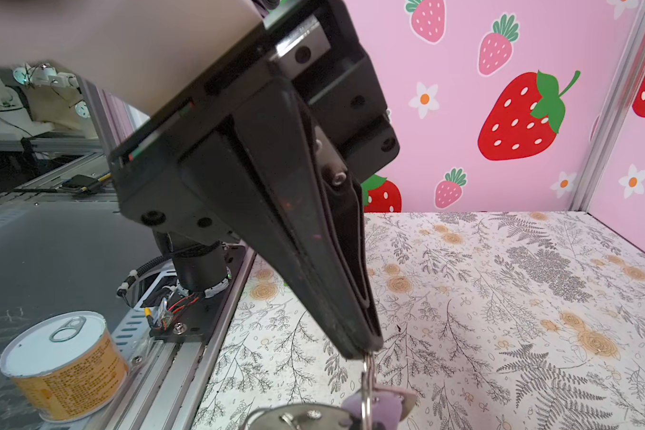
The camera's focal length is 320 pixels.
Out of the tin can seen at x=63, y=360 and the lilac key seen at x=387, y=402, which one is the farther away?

tin can

